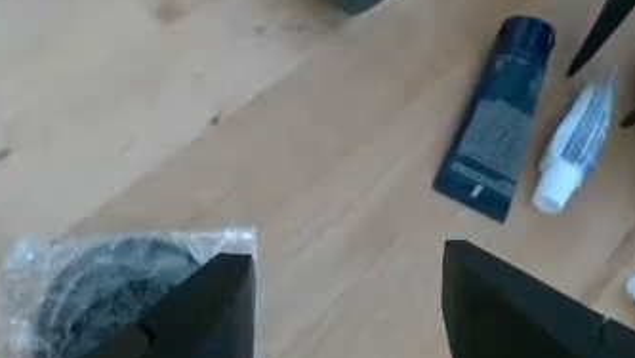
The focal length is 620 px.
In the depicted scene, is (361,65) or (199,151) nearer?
(199,151)

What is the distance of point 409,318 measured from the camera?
293 mm

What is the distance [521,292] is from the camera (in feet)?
0.277

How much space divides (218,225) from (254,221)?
0.016 m

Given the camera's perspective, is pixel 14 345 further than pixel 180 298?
Yes

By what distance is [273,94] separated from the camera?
0.281 m

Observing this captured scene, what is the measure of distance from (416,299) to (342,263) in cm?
4.3

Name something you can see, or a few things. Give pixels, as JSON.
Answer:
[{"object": "clear bag", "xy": [96, 305]}]

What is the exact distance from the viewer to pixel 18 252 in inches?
8.86

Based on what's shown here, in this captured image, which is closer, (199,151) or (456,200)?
(199,151)

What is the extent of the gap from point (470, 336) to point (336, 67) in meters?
0.219

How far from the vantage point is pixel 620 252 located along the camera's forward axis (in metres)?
0.360

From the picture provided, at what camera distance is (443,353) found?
298 millimetres

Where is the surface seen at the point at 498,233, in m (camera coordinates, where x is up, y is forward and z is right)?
(-0.028, 0.324, 0.093)

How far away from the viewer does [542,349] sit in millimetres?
73

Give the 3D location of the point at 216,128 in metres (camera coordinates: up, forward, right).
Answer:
(0.022, 0.267, -0.044)

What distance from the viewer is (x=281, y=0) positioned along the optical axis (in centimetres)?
29.1
